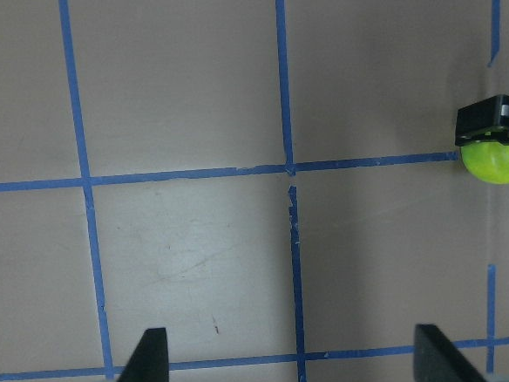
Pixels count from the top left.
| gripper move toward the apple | Right by 23.2 centimeters / up by 5.6 centimeters / forward by 26.6 centimeters |
